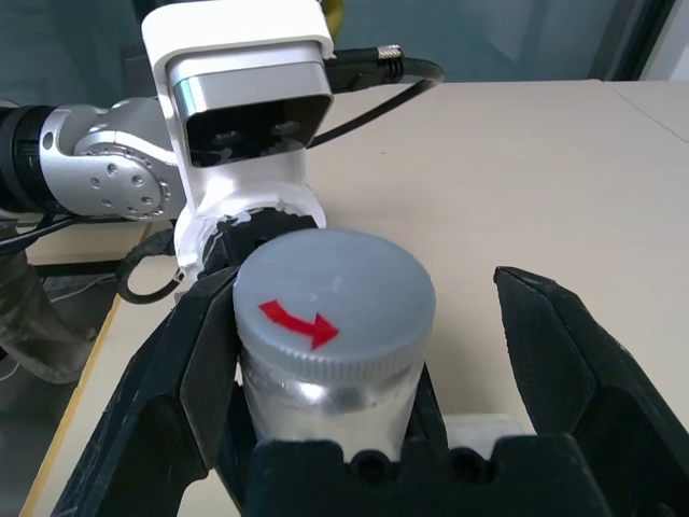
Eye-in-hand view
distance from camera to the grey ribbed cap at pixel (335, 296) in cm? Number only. 10.1
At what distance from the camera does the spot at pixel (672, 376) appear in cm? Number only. 23.9
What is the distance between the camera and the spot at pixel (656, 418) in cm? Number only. 6.8
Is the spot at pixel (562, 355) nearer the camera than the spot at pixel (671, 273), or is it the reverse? spot at pixel (562, 355)
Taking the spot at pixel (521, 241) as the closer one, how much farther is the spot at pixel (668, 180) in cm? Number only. 6.6
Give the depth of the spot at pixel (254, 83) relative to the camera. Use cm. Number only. 12.7
